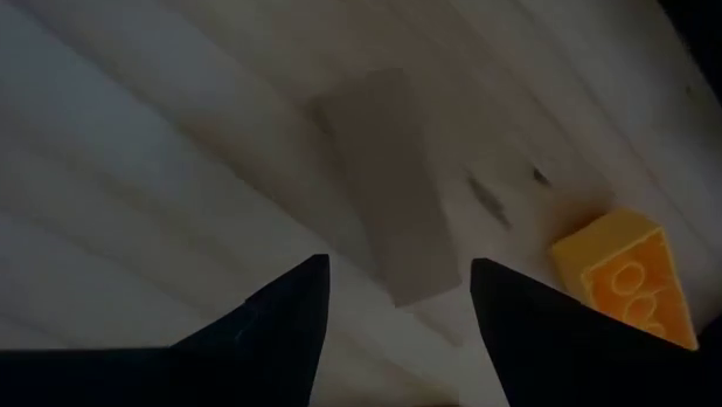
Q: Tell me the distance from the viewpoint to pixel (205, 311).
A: 140 millimetres
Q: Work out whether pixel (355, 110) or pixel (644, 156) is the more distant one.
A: pixel (644, 156)
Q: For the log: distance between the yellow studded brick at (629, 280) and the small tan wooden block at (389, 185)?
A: 97 millimetres
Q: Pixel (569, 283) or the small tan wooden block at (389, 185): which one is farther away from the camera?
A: pixel (569, 283)
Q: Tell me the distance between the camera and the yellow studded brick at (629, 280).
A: 136 millimetres
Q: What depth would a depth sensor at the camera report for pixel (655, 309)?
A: 140 millimetres
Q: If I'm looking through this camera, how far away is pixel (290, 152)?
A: 124 millimetres
